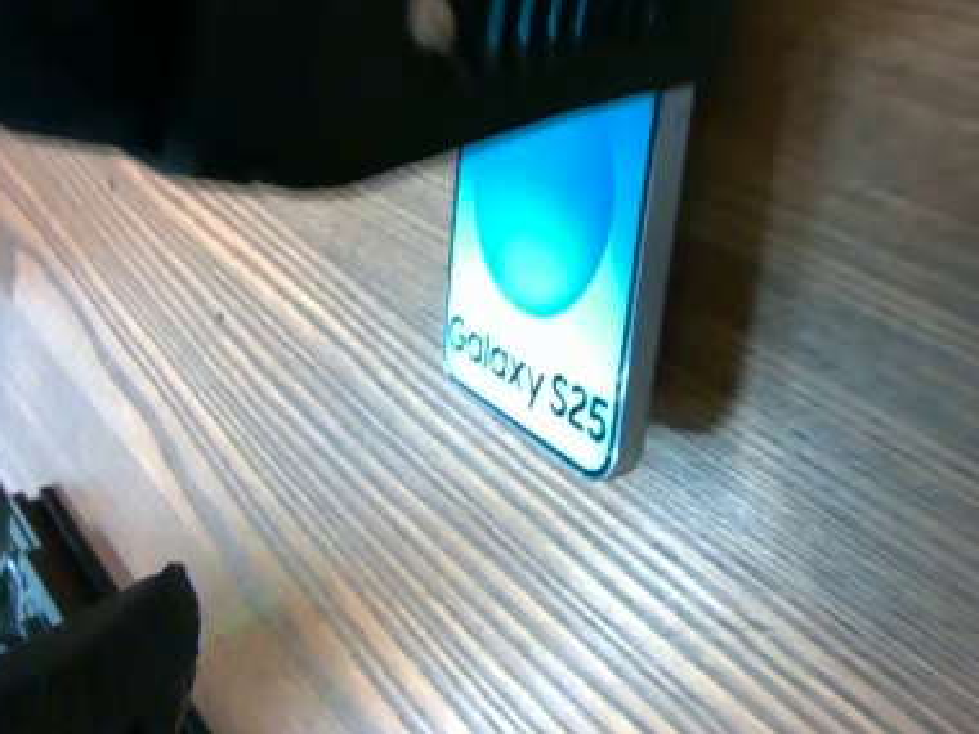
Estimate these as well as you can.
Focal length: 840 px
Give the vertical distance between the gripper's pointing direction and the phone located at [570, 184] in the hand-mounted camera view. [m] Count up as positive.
0.028
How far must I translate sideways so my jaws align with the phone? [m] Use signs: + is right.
-0.006
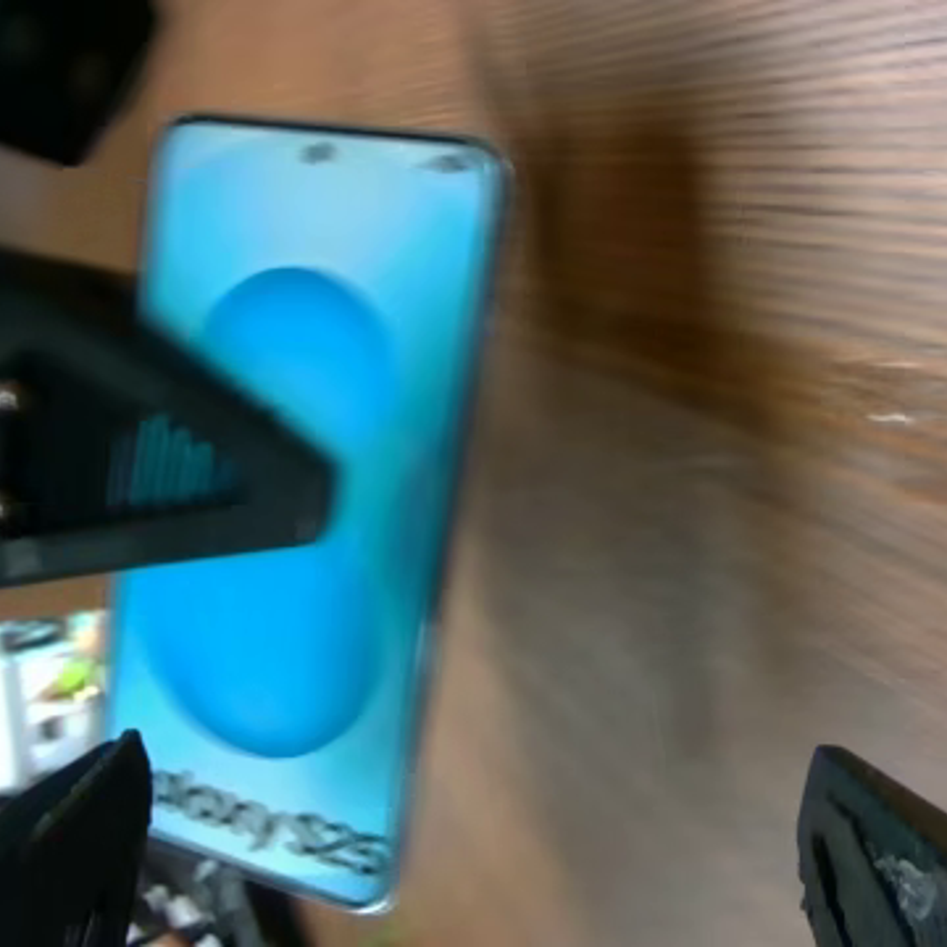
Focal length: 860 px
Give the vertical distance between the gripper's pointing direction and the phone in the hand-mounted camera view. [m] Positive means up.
0.048
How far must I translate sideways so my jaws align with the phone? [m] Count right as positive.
-0.027
